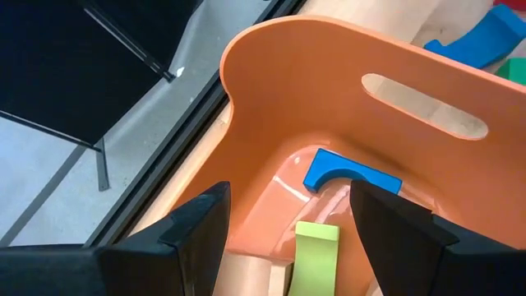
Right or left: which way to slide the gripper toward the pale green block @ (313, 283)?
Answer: right
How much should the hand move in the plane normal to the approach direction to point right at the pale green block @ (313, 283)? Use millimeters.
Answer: right: 22 / down: 89
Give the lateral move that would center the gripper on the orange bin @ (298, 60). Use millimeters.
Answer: right: 8
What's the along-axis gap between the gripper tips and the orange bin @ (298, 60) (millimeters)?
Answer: 57
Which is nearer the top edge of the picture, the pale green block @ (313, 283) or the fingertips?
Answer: the fingertips
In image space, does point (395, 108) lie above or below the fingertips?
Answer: above
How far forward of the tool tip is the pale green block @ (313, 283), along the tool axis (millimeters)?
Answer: 40
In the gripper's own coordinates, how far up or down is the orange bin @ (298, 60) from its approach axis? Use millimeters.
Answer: up: 52
